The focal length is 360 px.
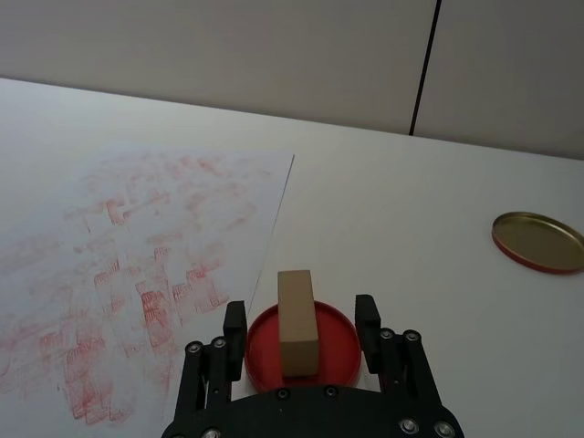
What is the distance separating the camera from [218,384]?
124mm

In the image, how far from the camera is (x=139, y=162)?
36.9 centimetres

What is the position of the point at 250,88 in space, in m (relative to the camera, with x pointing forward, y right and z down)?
(0.472, -0.057, -0.172)

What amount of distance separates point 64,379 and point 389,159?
0.337m

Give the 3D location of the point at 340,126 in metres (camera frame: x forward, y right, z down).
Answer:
(0.455, 0.059, -0.118)

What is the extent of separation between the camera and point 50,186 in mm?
331

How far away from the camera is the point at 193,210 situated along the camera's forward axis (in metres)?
0.309

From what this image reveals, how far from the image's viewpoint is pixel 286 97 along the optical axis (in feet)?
1.529

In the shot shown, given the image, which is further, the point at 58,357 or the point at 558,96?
the point at 558,96

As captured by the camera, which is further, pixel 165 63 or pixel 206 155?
pixel 165 63

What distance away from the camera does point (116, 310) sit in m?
0.223

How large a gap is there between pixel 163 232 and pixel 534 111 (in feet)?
1.362

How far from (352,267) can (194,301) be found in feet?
0.370

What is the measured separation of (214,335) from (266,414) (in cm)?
11.7

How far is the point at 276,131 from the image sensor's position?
43.7cm

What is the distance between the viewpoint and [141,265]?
0.840 ft

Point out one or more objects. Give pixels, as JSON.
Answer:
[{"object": "stamp", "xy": [297, 319]}]
